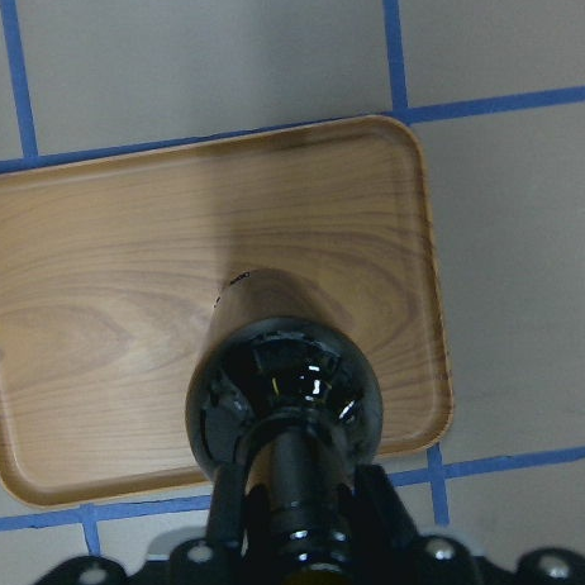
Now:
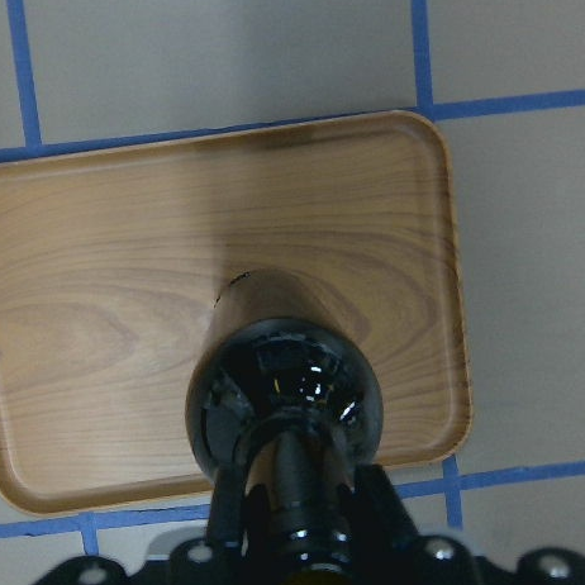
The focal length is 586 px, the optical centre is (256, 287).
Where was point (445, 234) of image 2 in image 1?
[422, 232]
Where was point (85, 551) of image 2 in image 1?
[86, 543]
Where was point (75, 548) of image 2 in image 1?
[76, 541]
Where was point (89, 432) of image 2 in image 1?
[88, 427]
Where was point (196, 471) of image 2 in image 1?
[193, 464]
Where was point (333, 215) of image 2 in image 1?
[316, 217]
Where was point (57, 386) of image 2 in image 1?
[57, 384]
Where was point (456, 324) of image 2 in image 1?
[436, 318]
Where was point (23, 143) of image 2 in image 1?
[21, 155]
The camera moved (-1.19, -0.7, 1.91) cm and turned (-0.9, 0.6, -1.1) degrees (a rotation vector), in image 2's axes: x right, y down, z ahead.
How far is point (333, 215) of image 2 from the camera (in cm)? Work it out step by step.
Same point in image 1: (316, 217)
Lens distortion: small
With the camera's turn undone = (316, 217) rotated by (0.9, -0.6, 1.1) degrees = (311, 209)
Parallax in x = 311 - 333 = -22 px
Pixels from centre = 311 - 256 = 55 px
Depth = (focal length * move right - pixels from centre * move ahead) / parallax = (586 * (-1.19) - 55 * 1.91) / (-22) = (-697.34 - 105.05) / (-22) = -802.39 / (-22) = 36.5 cm
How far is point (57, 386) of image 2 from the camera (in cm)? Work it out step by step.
Same point in image 1: (57, 384)
Lens distortion: small
With the camera's turn undone = (57, 384) rotated by (0.9, -0.6, 1.1) degrees = (49, 371)
Parallax in y = 371 - 386 = -15 px
Pixels from centre = 371 - 287 = 84 px
Depth = (focal length * move down - pixels from centre * move ahead) / parallax = (586 * (-0.7) - 84 * 1.91) / (-15) = (-410.2 - 160.44) / (-15) = -570.64 / (-15) = 38.0 cm
